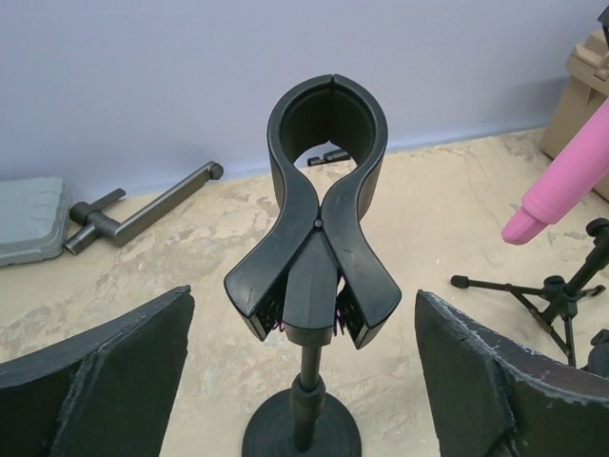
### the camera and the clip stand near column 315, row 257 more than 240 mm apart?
No.

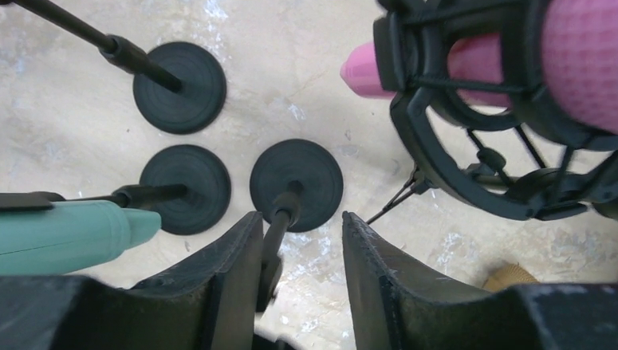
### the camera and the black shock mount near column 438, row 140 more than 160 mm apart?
No.

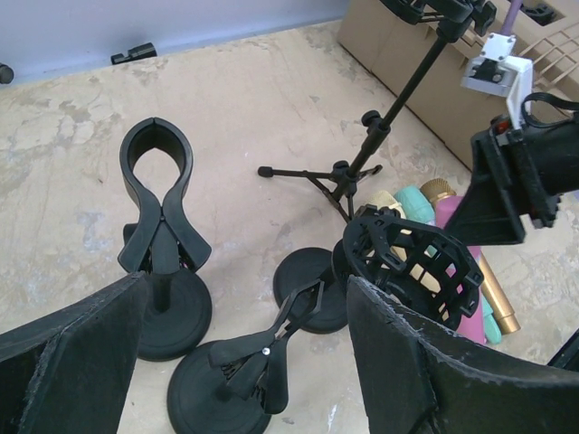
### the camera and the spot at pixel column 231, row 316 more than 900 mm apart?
No.

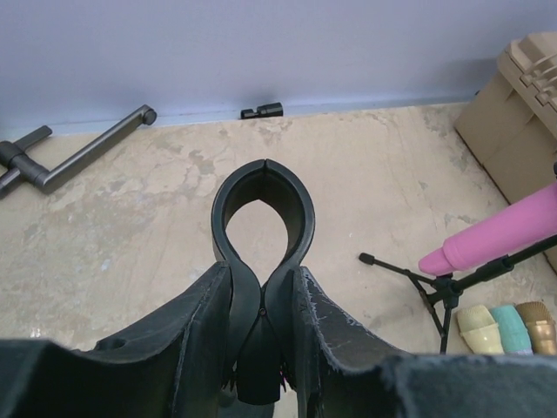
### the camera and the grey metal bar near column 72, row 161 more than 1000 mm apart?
No.

